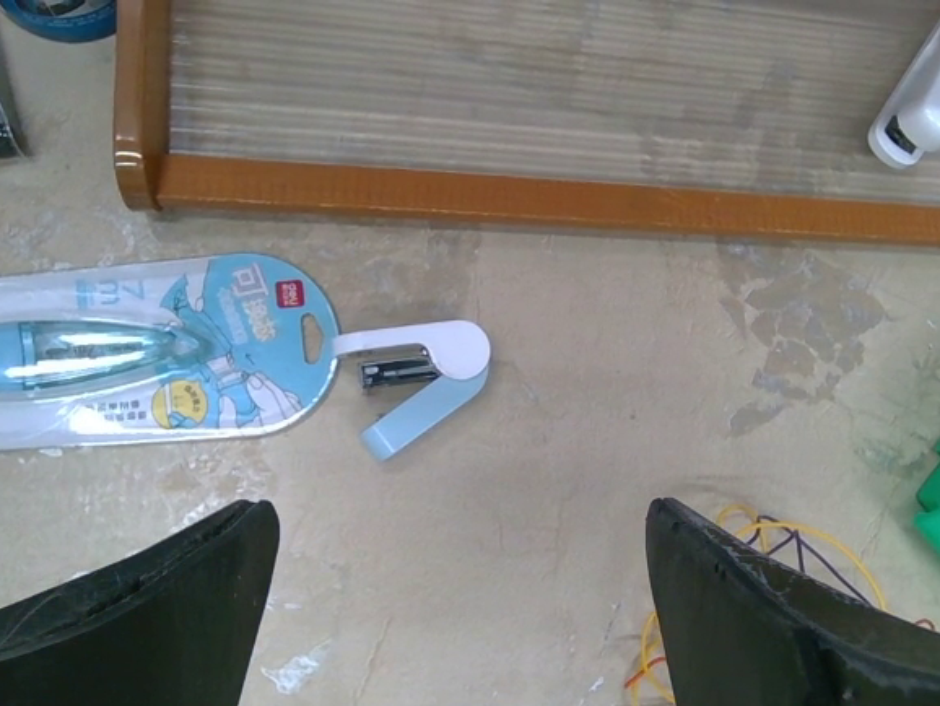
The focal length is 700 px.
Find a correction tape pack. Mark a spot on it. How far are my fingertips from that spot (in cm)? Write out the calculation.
Where the fingertips would meet: at (458, 515), depth ≈ 14.8 cm
Correction tape pack: at (166, 350), depth ≈ 28.8 cm
Ahead = object depth - fingertip depth = 28.8 - 14.8 = 14.0 cm
Right of the fingertips ≈ -12.8 cm
Down from the fingertips ≈ -4.4 cm
Total distance = √(ahead² + right² + down²) = √(14.0² + (-12.8)² + (-4.4)²) = 19.5 cm
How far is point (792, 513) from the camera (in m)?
0.356
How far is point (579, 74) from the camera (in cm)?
35.2
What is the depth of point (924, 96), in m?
0.329
